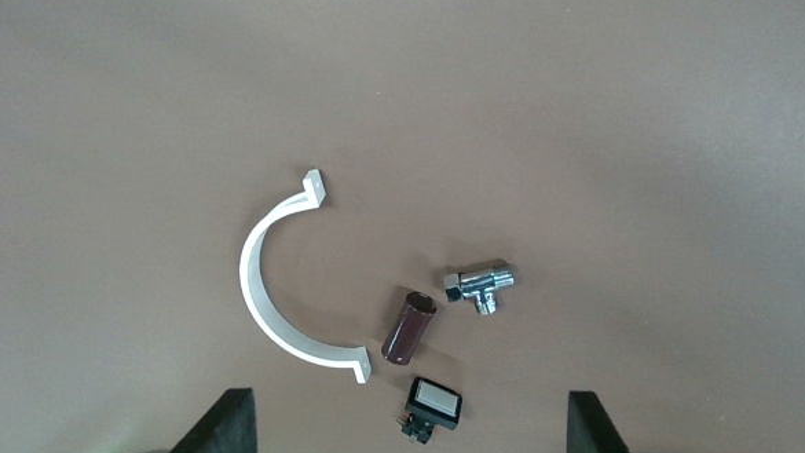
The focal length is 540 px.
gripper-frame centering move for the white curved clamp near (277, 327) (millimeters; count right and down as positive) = -144, 65
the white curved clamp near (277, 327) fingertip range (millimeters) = 356
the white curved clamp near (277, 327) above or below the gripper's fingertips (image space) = above
